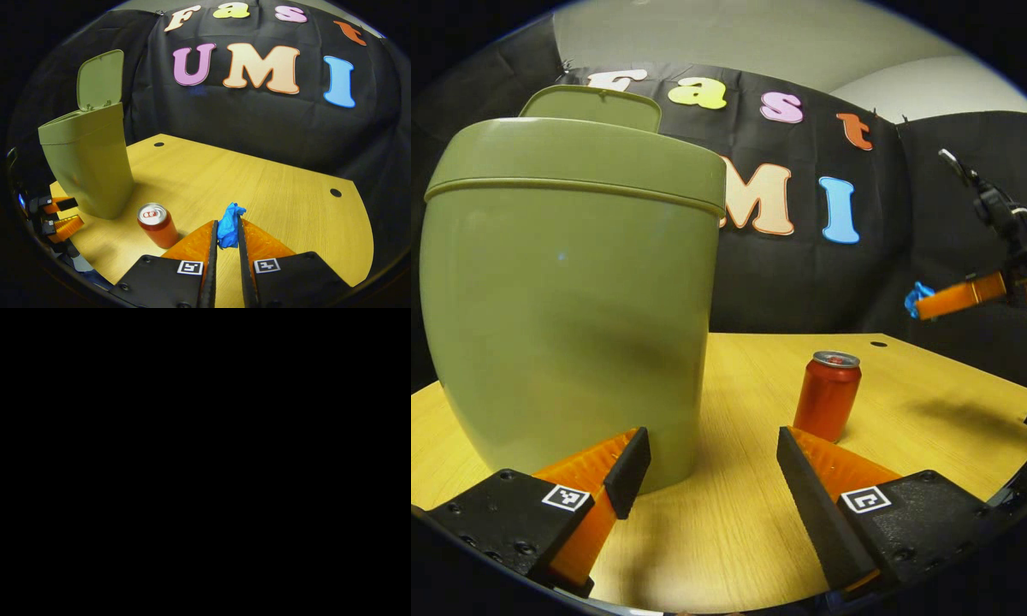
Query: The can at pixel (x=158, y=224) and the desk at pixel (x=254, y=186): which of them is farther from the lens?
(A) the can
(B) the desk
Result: B
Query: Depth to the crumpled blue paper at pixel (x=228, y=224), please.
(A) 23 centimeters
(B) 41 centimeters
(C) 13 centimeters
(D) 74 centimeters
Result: C
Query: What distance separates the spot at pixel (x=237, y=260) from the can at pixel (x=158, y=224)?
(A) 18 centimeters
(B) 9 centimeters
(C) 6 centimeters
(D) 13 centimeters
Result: A
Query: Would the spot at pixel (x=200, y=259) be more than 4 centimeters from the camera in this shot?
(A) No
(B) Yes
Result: B
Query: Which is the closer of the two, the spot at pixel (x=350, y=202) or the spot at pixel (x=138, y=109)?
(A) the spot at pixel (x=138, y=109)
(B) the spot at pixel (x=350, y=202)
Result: B
